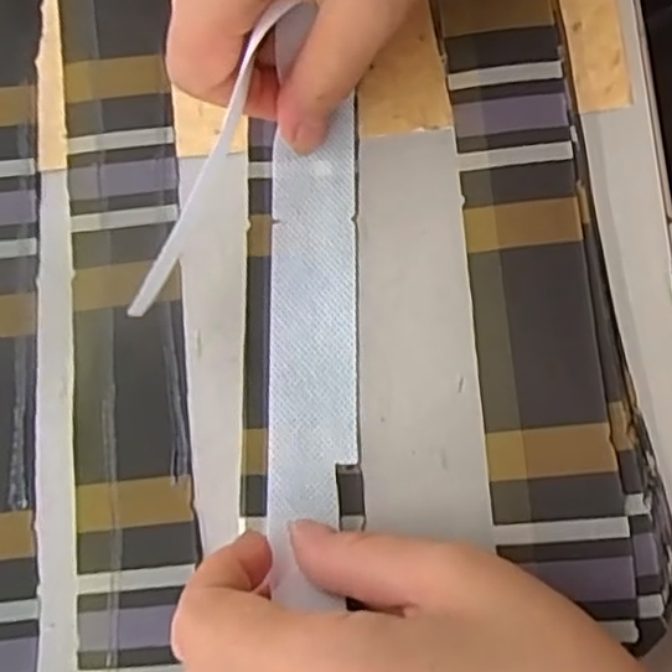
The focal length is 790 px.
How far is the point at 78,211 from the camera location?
0.260m

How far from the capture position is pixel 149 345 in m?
0.252

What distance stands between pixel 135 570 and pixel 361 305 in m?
0.103

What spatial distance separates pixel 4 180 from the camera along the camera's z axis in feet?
0.863

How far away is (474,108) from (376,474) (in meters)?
0.116

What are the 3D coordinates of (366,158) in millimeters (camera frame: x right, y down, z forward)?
(10, -57, 251)

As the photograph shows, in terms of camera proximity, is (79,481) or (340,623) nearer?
(340,623)

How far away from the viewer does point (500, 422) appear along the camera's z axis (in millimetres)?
230

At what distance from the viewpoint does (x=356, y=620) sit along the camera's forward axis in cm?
17.8

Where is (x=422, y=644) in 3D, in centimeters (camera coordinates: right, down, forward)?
(1.8, 6.4, 17.0)

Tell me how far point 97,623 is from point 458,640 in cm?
12.1

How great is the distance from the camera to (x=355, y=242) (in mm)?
249

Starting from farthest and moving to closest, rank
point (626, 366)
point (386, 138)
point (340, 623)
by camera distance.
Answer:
point (386, 138) → point (626, 366) → point (340, 623)

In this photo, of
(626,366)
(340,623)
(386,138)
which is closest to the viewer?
(340,623)

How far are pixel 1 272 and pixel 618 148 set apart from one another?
0.200 meters

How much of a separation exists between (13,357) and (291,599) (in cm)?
11.7

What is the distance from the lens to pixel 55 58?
0.873ft

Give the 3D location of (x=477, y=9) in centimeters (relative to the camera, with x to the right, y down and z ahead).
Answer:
(4.5, -10.4, 24.2)

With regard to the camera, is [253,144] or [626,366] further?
[253,144]

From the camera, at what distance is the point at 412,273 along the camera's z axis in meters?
0.246

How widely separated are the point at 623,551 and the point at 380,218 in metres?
0.121

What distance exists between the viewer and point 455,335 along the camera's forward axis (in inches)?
9.54

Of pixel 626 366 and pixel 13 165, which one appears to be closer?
pixel 626 366
